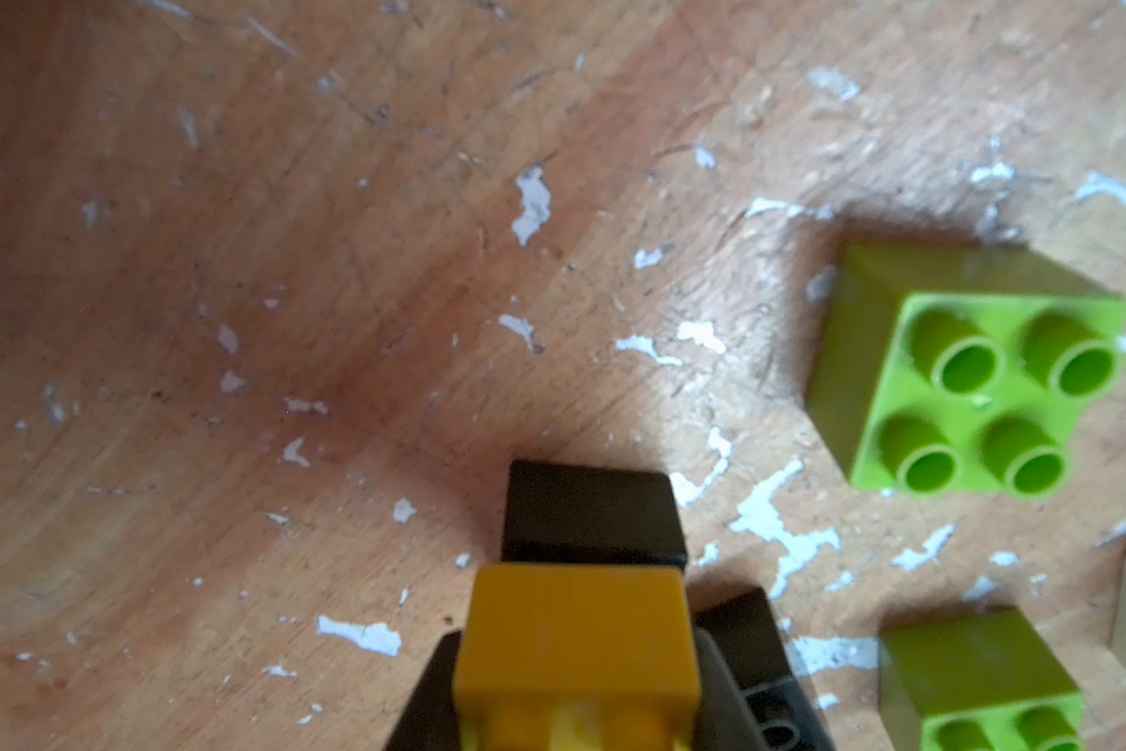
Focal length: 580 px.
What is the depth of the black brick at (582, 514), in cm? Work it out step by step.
True size ≈ 3.1 cm
Edges: (505, 511), (679, 518)
Size in the image = sqrt((679 - 505)^2 + (518 - 511)^2) = 174 px
Depth = focal length * true size / size in the image = 580 * 3.1 / 174 = 10.3 cm
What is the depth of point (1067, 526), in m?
0.122
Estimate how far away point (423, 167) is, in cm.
8.7
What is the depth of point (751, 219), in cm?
9.2
